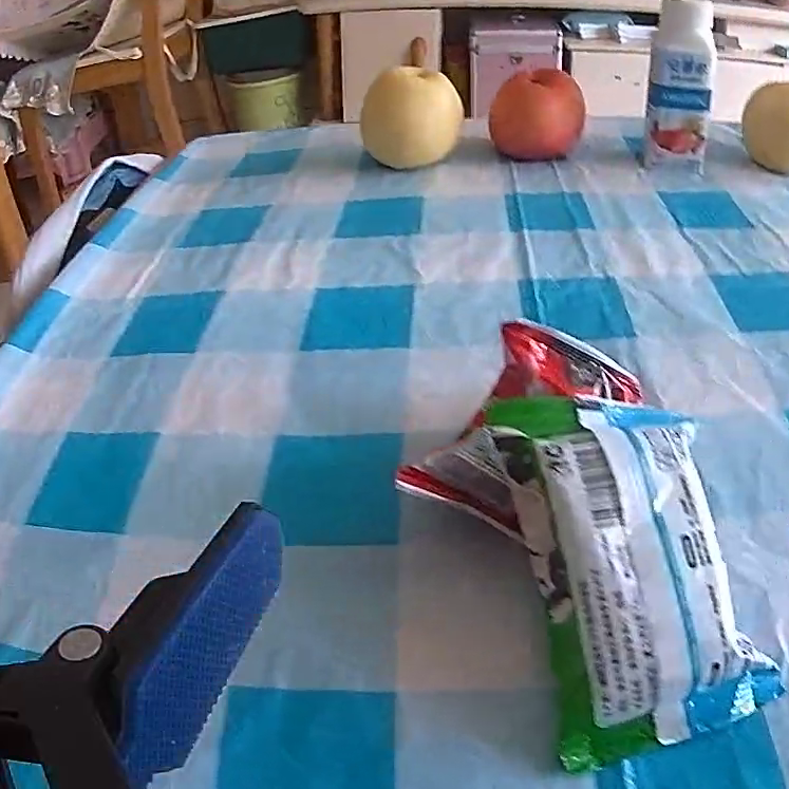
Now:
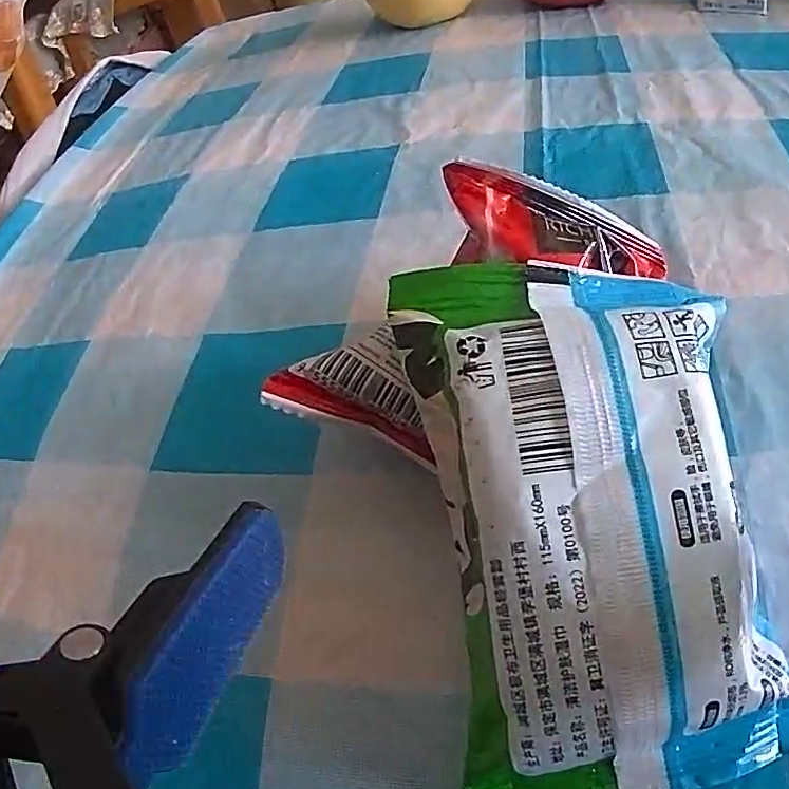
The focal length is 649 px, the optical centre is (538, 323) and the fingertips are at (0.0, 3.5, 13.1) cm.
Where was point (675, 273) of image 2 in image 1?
[648, 398]
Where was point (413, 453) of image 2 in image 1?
[498, 524]
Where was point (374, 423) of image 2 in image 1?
[473, 503]
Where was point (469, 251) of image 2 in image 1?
[508, 384]
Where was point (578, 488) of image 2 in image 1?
[628, 535]
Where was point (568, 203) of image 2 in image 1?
[582, 350]
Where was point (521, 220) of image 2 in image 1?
[554, 363]
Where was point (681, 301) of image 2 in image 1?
[672, 421]
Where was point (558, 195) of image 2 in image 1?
[575, 345]
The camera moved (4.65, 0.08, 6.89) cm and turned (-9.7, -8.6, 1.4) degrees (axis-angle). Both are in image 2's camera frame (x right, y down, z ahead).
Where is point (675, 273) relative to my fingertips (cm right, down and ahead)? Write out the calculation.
In image 1: (648, 398)
Lens distortion: small
Without the rotation = (648, 398) rotated by (9.7, 8.6, -1.4) degrees = (752, 284)
Parallax in x = 752 - 675 = 77 px
Pixels from centre = 752 - 538 = 214 px
Depth = (focal length · move right - pixels from centre · move ahead) / parallax = (649 · 4.65 - 214 · 6.89) / 77 = (3017.85 - 1474.46) / 77 = 1543.39 / 77 = 20.0 cm
Right of the camera = (x - centre x) · depth / focal length = (675 - 538) · 20.0 / 649 = 4.2 cm
Down from the camera = (y - centre y) · depth / focal length = (273 - 323) · 20.0 / 649 = -1.5 cm
Offset = (right, down, depth) - fingertips = (4.2, -1.5, 20.0) - (0.0, 3.5, 13.1) = (4.2, -5.0, 6.9) cm
Between the fingers? no
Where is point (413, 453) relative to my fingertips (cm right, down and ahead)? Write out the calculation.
In image 1: (498, 524)
Lens distortion: small
Without the rotation = (498, 524) rotated by (9.7, 8.6, -1.4) degrees = (599, 408)
Parallax in x = 599 - 413 = 186 px
Pixels from centre = 599 - 538 = 61 px
Depth = (focal length · move right - pixels from centre · move ahead) / parallax = (649 · 4.65 - 61 · 6.89) / 186 = (3017.85 - 420.29) / 186 = 2597.56 / 186 = 14.0 cm
Right of the camera = (x - centre x) · depth / focal length = (413 - 538) · 14.0 / 649 = -2.7 cm
Down from the camera = (y - centre y) · depth / focal length = (453 - 323) · 14.0 / 649 = 2.8 cm
Offset = (right, down, depth) - fingertips = (-2.7, 2.8, 14.0) - (0.0, 3.5, 13.1) = (-2.7, -0.7, 0.9) cm
Between the fingers? maybe
